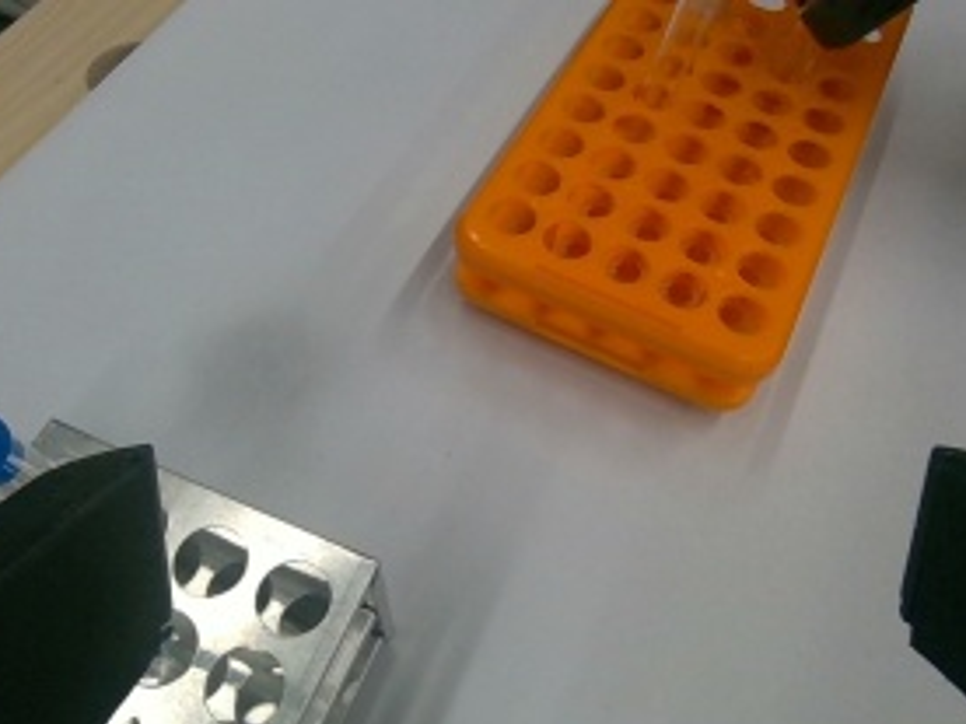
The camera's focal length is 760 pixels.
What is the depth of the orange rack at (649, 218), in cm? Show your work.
Actual span ≈ 12.3 cm
Edges: (537, 109), (831, 221)
Span in pixels = √((831 - 537)² + (221 - 109)²) = 315 px
Distance from the camera = focal length · actual span / span in pixels = 760 · 12.3 / 315 = 29.7 cm
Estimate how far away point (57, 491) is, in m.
0.078
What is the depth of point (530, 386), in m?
0.303
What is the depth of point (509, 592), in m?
0.265
